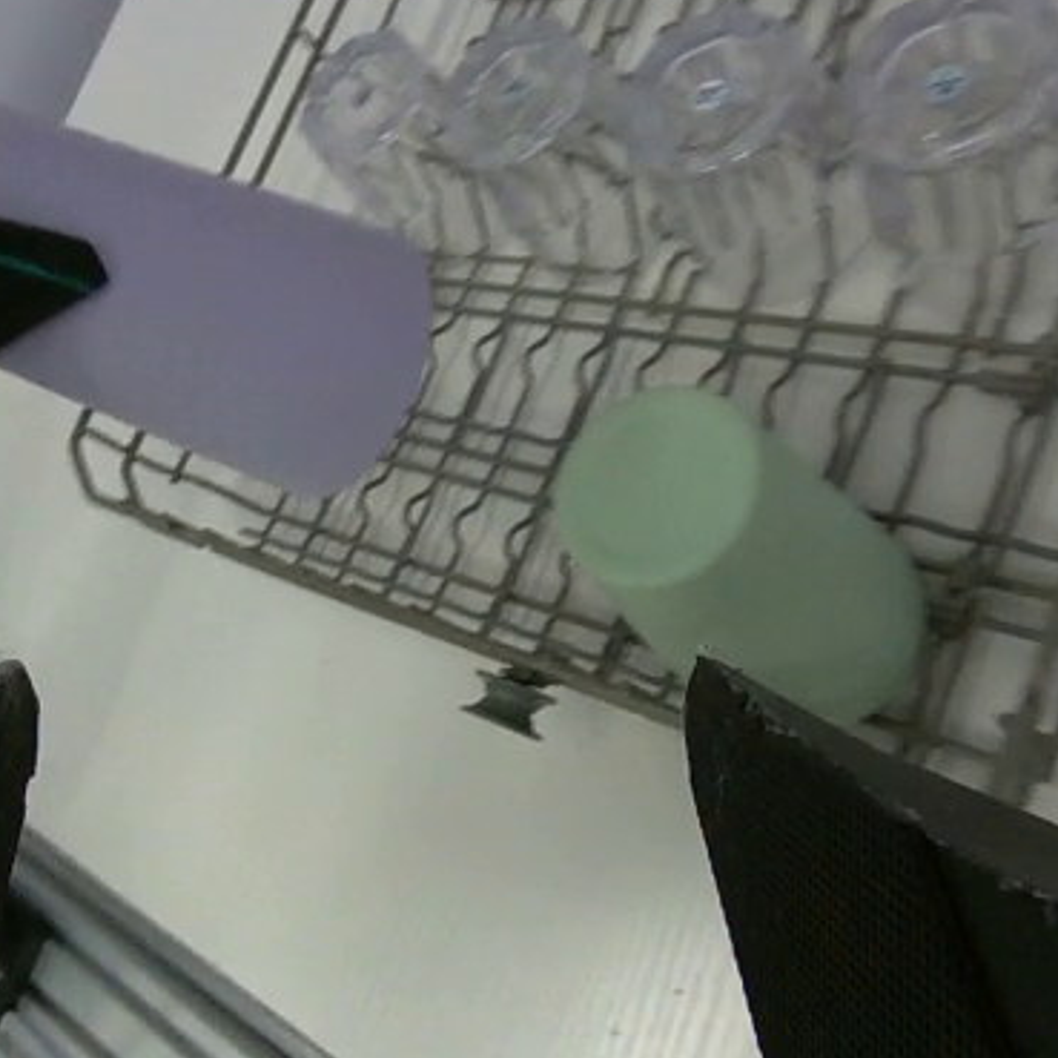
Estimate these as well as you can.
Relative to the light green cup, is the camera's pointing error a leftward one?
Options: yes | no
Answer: yes
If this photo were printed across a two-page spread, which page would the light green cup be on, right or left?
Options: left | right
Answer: right
